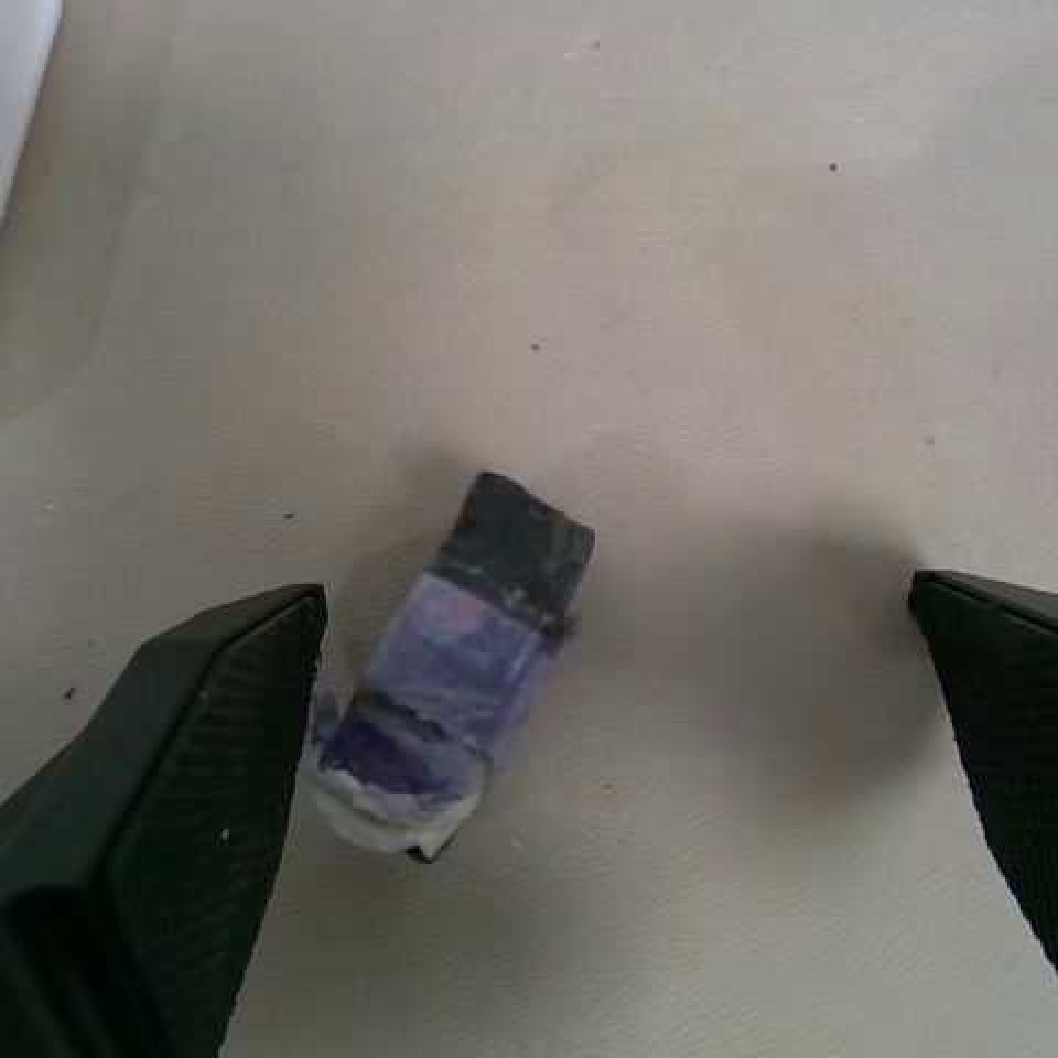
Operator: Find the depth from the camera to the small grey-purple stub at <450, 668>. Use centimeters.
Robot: 8.7 centimeters.
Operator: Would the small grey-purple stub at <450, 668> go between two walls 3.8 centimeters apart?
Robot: Yes.
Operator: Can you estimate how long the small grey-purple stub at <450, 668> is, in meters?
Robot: 0.040 meters.
